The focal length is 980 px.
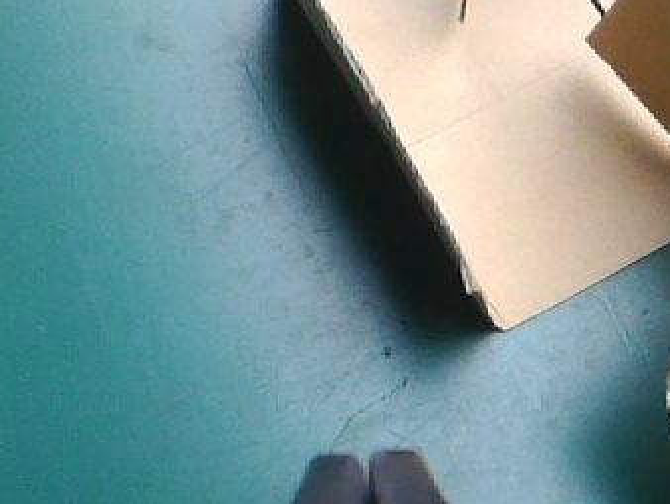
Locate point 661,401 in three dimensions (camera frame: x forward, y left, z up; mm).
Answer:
(353, -118, -54)

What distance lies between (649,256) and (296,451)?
15.1 centimetres

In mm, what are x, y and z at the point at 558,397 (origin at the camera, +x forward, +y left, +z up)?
(353, -81, -53)

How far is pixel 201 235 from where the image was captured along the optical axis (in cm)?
37.1

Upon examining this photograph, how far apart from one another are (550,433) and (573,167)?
0.103 metres

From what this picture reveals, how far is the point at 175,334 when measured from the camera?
0.360m

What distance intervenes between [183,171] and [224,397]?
0.294ft

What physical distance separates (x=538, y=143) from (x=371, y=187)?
0.067 m

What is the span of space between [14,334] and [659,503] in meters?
0.238

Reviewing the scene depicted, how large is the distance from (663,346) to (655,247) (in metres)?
0.038

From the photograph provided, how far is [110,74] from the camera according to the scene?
15.42 inches

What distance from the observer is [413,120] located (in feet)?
1.255

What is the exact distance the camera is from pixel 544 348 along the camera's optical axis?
359mm

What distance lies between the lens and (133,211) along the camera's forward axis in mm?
374

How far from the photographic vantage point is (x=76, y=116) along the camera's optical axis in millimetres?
386

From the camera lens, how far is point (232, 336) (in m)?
0.360

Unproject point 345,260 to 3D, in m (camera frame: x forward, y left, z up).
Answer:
(0.368, -0.004, -0.003)

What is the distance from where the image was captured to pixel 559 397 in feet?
1.160
